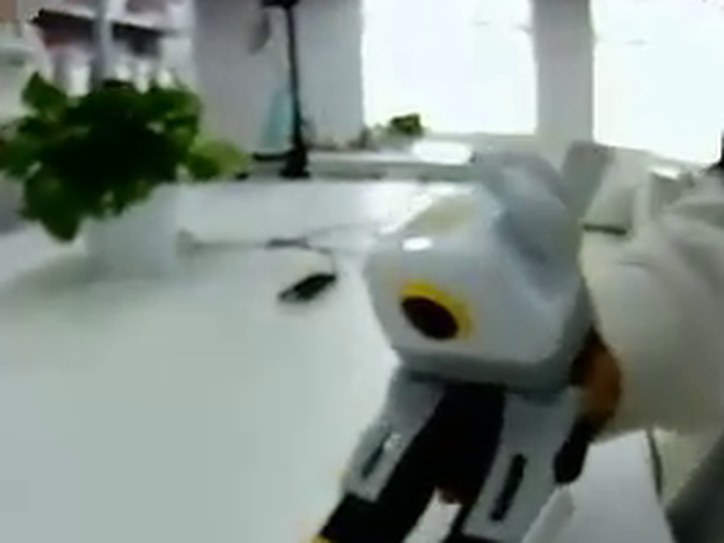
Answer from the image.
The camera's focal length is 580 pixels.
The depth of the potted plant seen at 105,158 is 0.702 m.
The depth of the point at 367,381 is 0.474 m.
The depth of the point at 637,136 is 4.893 m.
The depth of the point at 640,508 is 0.315 m.
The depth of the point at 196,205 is 1.396 m.
